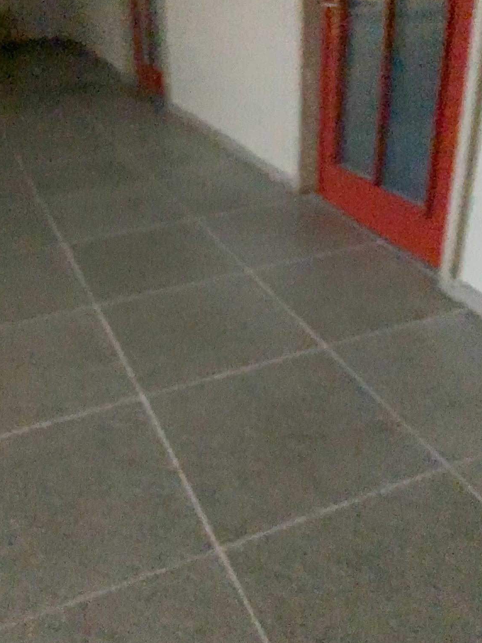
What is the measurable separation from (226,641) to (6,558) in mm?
588

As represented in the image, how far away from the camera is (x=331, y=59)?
3396 millimetres

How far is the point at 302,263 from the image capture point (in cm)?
308

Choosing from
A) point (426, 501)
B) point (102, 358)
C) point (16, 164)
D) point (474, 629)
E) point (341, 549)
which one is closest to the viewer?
point (474, 629)

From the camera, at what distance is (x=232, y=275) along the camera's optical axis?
2.99 m

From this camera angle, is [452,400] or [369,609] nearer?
[369,609]

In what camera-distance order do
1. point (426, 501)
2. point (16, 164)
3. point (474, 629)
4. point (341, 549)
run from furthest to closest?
point (16, 164) → point (426, 501) → point (341, 549) → point (474, 629)

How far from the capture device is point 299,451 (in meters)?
2.01

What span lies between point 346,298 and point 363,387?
601 millimetres

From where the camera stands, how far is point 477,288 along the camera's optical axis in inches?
105

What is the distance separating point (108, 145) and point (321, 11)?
195cm

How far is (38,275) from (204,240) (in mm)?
800

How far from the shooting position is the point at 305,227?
343cm

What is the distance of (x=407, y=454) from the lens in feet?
6.50

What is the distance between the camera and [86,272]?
9.97 ft

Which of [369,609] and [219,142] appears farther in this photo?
[219,142]

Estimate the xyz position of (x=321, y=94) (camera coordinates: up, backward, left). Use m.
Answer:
(1.17, -3.49, -0.42)

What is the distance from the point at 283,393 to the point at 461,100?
4.26 feet

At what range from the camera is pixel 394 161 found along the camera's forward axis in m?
3.44

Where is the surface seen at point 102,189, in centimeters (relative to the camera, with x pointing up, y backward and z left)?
(77, -397, 81)

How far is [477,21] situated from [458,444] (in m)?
1.45

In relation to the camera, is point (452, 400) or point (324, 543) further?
point (452, 400)

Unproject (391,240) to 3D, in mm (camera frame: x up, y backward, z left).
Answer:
(377, -3197, -704)
